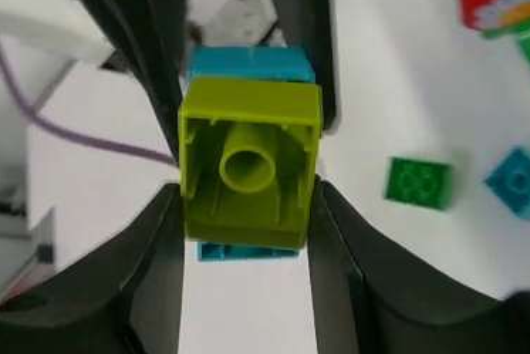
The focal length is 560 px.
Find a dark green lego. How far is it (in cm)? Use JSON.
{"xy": [415, 182], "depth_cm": 37.8}
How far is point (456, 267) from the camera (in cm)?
36.4
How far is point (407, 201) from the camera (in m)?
0.38
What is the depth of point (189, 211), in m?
0.14
